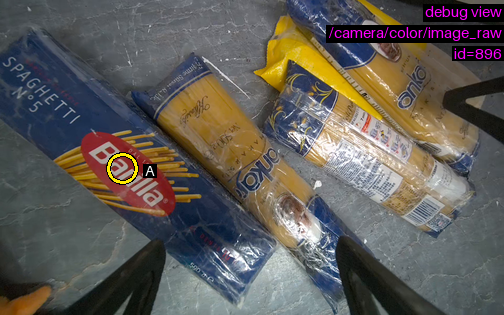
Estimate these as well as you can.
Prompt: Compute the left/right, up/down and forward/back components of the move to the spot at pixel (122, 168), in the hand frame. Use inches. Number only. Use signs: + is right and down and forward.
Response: -3.8, -0.6, +2.1

